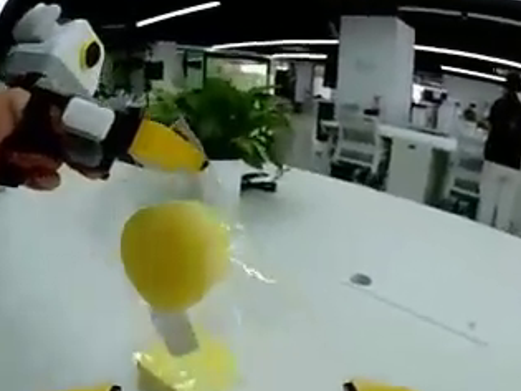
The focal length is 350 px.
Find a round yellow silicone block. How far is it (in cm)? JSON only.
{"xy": [172, 241], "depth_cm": 23.5}
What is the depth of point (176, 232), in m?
0.235
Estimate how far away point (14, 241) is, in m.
0.688
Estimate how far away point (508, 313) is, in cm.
46.7
